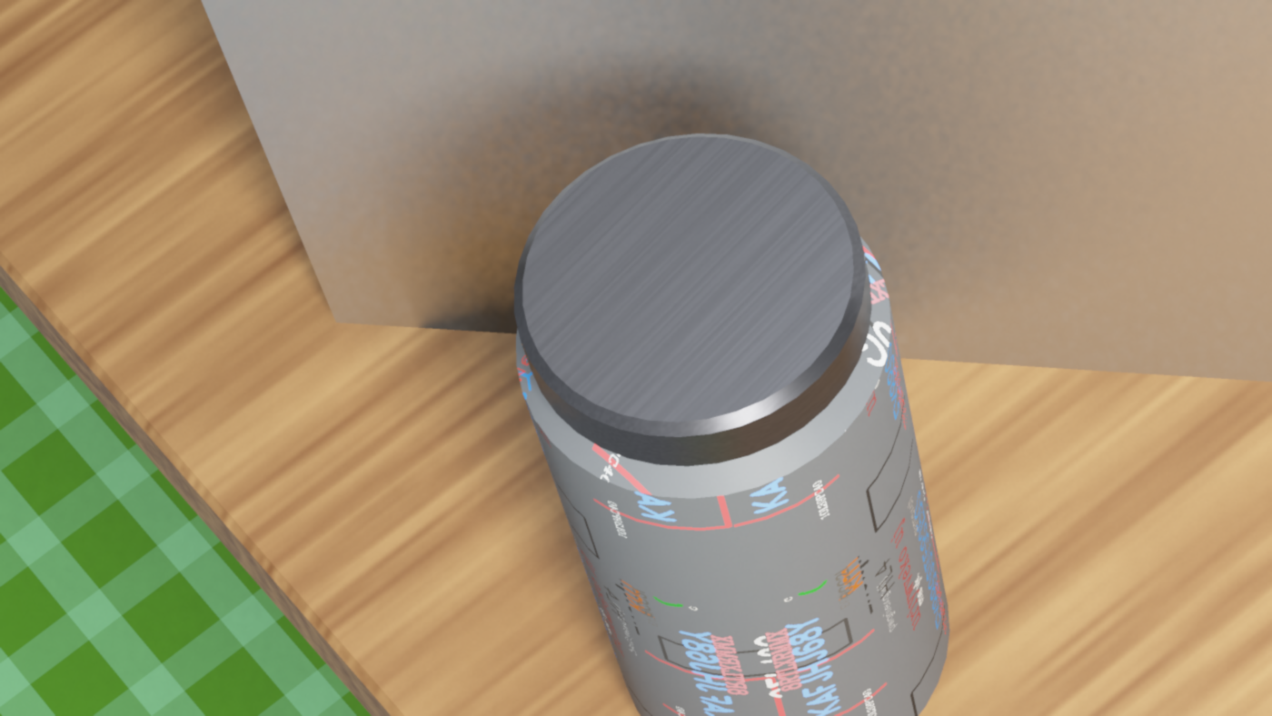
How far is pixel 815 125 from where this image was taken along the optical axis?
0.833 meters

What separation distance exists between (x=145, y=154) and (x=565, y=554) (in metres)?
0.155

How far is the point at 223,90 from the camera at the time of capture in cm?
97.8

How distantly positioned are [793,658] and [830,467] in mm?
65

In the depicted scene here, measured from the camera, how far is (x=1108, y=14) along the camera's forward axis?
2.568 feet

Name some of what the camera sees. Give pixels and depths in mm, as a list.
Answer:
- jar [732,434]: 735 mm

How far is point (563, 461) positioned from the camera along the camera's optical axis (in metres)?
0.761

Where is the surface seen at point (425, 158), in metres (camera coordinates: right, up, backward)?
(-0.045, 0.043, -0.869)

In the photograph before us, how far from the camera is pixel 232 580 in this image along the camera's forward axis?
6.228ft

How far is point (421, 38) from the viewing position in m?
0.829

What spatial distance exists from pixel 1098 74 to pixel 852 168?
0.066 meters

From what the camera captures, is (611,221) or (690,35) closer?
(611,221)

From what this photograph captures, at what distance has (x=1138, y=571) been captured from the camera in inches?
34.43

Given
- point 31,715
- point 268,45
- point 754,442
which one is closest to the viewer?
point 754,442

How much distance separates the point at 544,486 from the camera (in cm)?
90.8

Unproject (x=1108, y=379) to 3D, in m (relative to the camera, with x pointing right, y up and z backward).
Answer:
(0.105, -0.005, -0.900)

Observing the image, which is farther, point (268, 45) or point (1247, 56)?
point (268, 45)

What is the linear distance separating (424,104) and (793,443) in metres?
0.144
